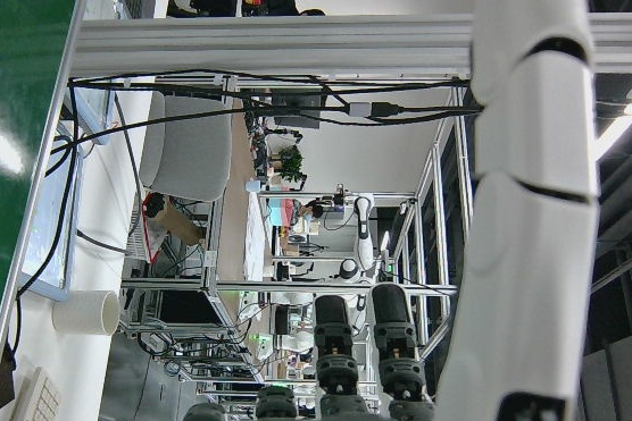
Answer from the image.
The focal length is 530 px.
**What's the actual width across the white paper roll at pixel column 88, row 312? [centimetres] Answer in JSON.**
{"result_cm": 8}

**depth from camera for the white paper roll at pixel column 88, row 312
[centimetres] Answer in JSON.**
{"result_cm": 96}

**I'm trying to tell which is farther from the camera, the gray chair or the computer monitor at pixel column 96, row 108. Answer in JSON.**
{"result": "gray chair"}

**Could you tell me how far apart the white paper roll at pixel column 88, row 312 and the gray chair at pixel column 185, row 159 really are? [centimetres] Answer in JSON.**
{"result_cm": 107}

